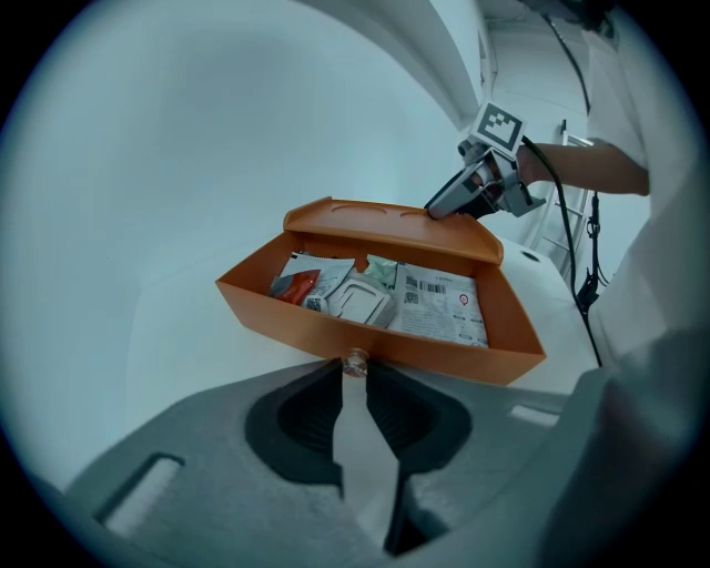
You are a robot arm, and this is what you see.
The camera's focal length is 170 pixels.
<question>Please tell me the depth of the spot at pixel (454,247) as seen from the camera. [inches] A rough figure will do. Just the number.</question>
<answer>6</answer>
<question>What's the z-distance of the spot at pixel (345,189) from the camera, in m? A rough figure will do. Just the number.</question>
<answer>0.44</answer>
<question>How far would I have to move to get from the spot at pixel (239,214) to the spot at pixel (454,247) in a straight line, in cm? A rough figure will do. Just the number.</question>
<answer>36</answer>
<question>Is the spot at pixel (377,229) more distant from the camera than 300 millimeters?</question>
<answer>Nope</answer>
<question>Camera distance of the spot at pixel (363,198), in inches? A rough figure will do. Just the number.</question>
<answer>20</answer>
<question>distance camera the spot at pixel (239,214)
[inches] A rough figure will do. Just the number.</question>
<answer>11</answer>
